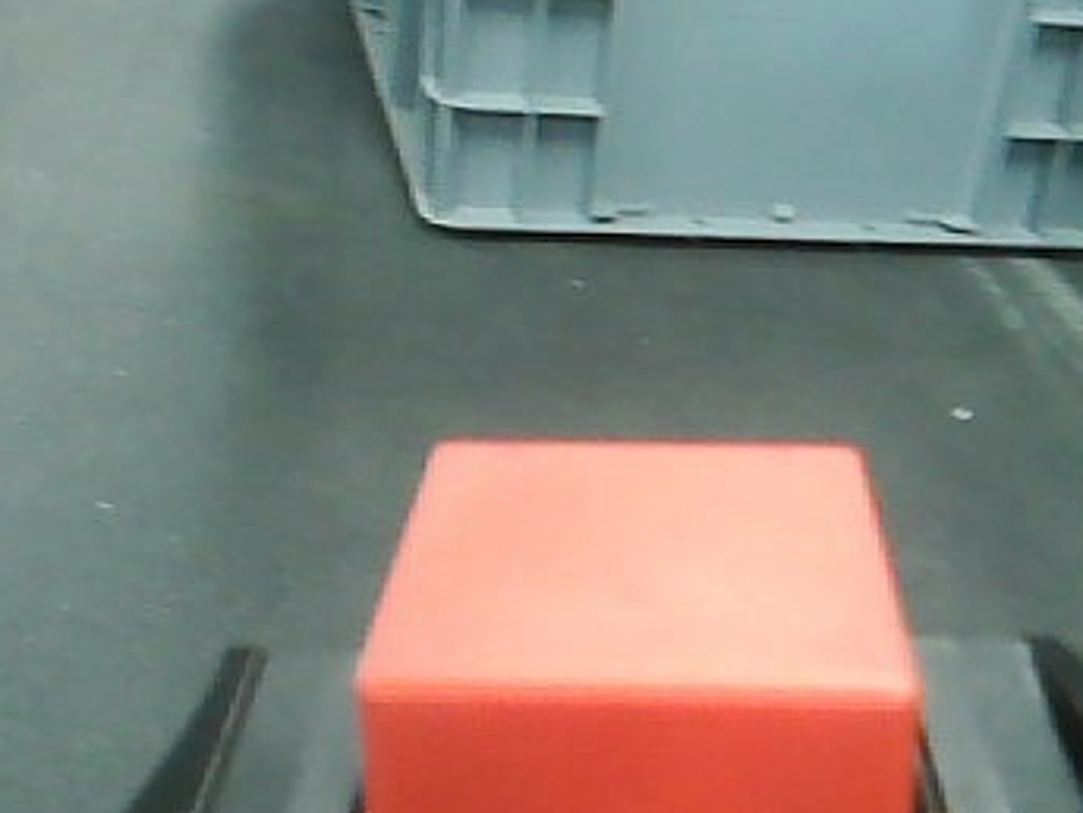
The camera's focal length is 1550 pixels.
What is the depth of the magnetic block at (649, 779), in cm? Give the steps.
Physical span ~ 3.2 cm
Opposite edges: (363, 779), (920, 779)
Apparent span = 920 - 363 = 557 px
Depth = focal length * physical span / apparent span = 1550 * 3.2 / 557 = 8.9 cm
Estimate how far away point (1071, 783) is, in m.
0.091
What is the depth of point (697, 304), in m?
0.769
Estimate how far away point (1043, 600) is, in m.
0.573
